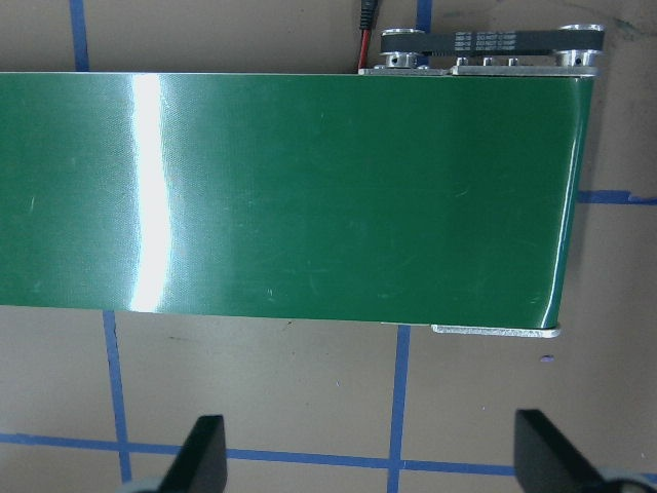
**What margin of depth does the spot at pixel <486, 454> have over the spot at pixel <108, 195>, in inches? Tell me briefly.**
Roughly 4.2 inches farther from the camera.

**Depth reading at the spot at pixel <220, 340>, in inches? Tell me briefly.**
15.5 inches.

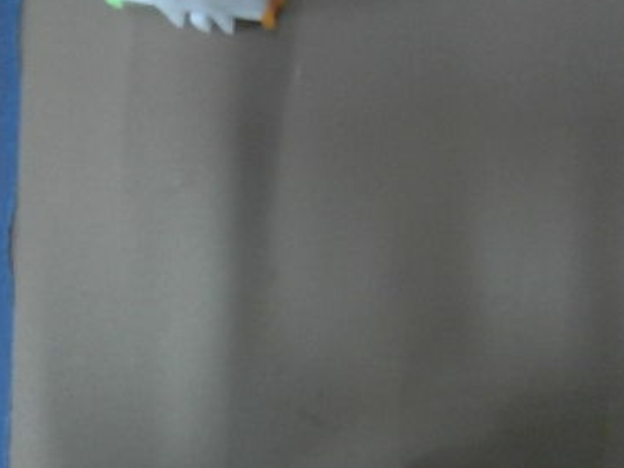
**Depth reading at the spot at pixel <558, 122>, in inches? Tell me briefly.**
5.8 inches.

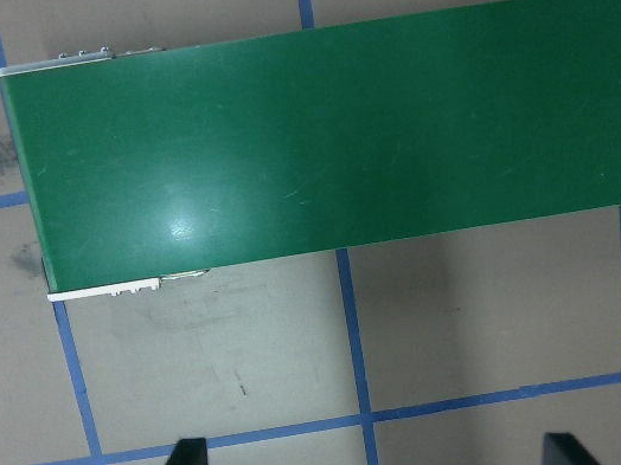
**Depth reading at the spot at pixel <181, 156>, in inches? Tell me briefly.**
15.1 inches.

